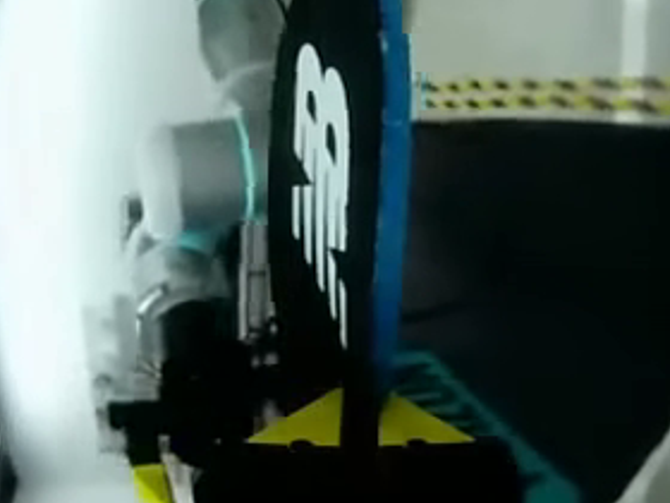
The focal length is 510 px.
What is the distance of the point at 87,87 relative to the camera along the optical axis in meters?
2.611

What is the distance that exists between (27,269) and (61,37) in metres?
1.432

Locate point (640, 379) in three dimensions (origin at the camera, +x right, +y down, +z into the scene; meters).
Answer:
(0.306, 0.138, 0.437)

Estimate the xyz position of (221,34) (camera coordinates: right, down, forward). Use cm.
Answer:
(-10.9, -20.0, 43.3)

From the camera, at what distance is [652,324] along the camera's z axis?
425 mm

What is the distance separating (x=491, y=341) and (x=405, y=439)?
62.7cm

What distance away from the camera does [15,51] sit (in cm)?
240.9

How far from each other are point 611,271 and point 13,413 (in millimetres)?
3822

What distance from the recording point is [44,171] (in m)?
2.657

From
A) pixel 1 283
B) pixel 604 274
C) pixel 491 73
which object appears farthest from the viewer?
pixel 1 283

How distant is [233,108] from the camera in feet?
1.354

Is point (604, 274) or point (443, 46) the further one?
point (443, 46)

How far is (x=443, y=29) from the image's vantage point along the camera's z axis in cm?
211.2

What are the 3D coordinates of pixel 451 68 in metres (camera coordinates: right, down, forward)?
(0.508, -0.802, 2.077)

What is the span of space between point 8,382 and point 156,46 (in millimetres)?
2472

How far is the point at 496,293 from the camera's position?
2.202ft

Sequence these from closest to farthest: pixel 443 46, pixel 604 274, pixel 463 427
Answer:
pixel 604 274 → pixel 463 427 → pixel 443 46

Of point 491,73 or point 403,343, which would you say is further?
point 491,73

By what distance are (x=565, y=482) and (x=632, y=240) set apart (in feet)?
0.993

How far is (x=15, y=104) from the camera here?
249.7cm

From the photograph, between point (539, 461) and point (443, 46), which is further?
point (443, 46)

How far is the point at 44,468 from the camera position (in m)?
3.184

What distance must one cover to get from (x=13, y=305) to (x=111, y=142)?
1.263 meters
